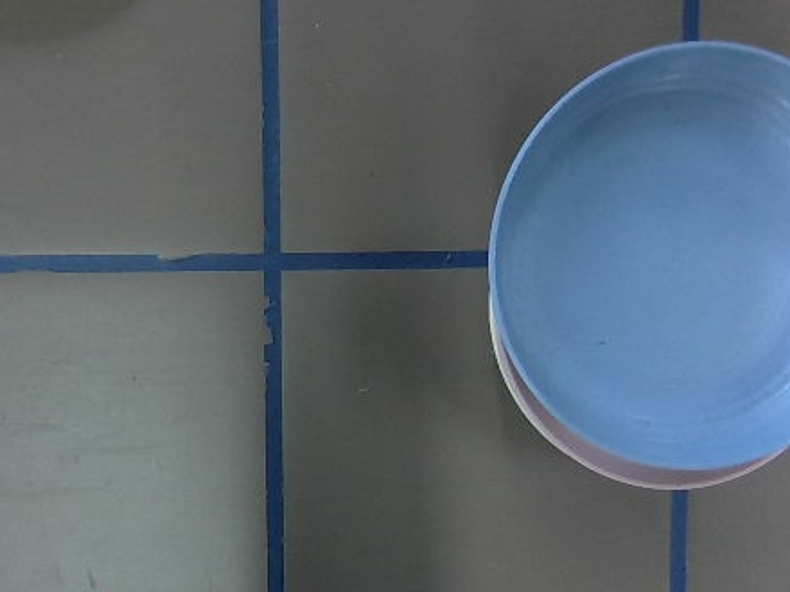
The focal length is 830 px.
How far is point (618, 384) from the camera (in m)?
0.46
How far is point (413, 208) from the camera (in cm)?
47.9
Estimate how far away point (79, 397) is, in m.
0.47
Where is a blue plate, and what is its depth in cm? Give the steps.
Pixel: (675, 225)
Endpoints: (674, 45), (674, 467)
Size in the image = 467 - 45 = 422 px
Physical size ≈ 21.6 cm
Depth = focal length × physical size / size in the image = 830 × 21.6 / 422 = 42.5 cm
